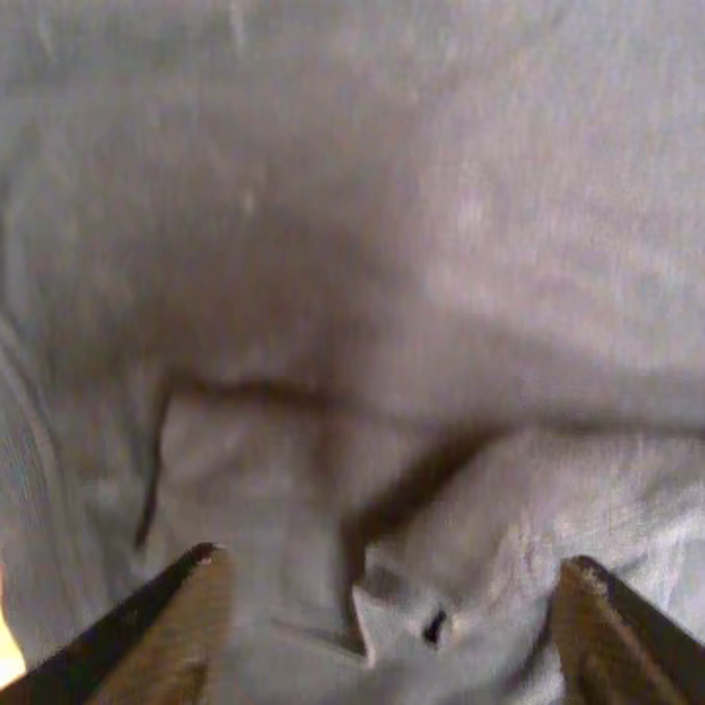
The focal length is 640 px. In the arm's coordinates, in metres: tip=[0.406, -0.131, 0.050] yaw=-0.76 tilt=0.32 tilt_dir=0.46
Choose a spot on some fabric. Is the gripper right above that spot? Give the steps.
Fabric: pixel (423, 296)
Where the gripper would land: (367, 459)
Gap right in the picture ≈ 0.014 m
Gap up in the picture ≈ 0.039 m
Picture right, in the arm's axes = (cos(yaw), sin(yaw)) = (cos(-0.76), sin(-0.76)) = (0.725, -0.689)
Picture up, in the arm's axes = (-sin(yaw), cos(yaw)) = (0.689, 0.725)
Move = gap right · picture right + gap up · picture up = 0.014 · (0.725, -0.689) + 0.039 · (0.689, 0.725) = (0.037, 0.019) m
Target = tip + move = (0.406, -0.131) + (0.037, 0.019) = (0.443, -0.112) m
Distance to move = √(0.037² + 0.019²) = 0.042 m
Lined up (within 0.02 m)? 0.042 ≥ 0.02, so no
